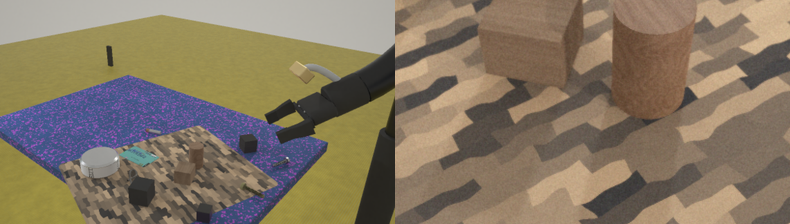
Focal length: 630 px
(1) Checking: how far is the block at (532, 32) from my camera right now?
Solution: approximately 11.2 inches
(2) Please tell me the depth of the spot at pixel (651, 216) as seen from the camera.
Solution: approximately 10.3 inches
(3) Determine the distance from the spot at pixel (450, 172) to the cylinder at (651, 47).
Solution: approximately 4.0 inches
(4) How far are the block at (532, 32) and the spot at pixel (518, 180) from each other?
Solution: approximately 2.6 inches
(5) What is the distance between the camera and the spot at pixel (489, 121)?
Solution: approximately 11.5 inches
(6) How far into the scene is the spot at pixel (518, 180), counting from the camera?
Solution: approximately 10.7 inches
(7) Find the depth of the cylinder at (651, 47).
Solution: approximately 10.1 inches
